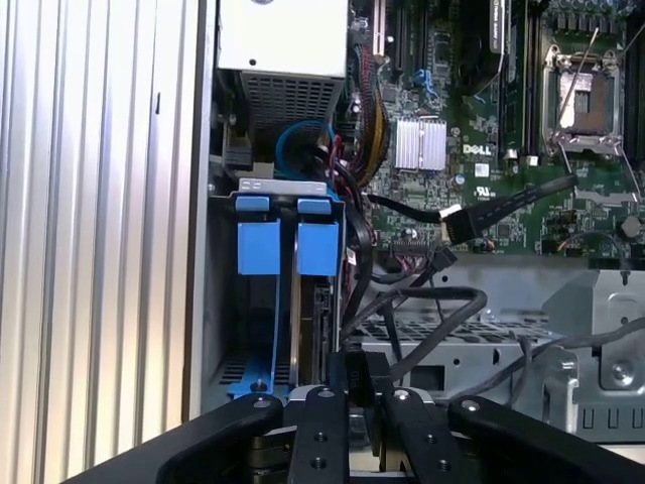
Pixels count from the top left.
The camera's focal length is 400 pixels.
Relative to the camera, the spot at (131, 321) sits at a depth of 341 mm.
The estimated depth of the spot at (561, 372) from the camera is 220 mm.
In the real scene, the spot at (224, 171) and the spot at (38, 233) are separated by 225 mm, point to point.
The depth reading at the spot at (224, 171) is 213 mm.
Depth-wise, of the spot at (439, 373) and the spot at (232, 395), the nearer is the spot at (232, 395).
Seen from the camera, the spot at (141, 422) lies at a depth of 342 mm.
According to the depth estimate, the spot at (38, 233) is 334 mm from the camera.
